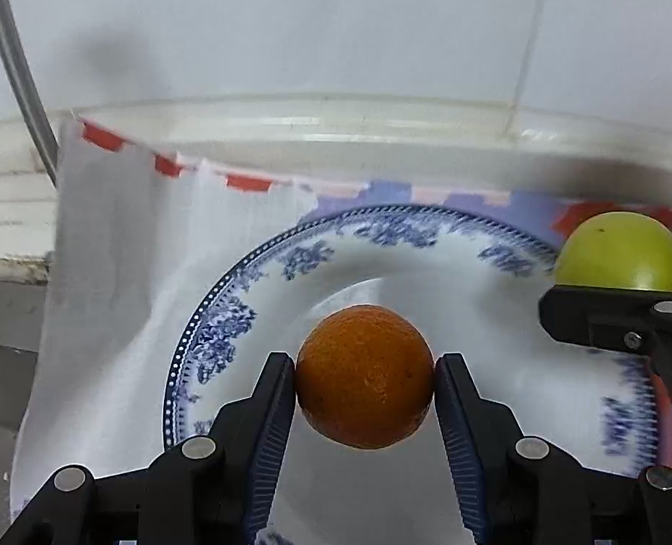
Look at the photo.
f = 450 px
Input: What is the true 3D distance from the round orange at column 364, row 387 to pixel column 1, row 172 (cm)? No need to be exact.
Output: 31
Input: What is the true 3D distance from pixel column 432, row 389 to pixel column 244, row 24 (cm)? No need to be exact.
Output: 20
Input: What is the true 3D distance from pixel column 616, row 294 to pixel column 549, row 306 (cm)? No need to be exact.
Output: 2
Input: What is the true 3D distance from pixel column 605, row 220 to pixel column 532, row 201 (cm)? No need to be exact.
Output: 13
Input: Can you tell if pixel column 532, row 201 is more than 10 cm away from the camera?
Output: Yes
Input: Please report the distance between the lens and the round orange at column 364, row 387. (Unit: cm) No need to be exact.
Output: 11
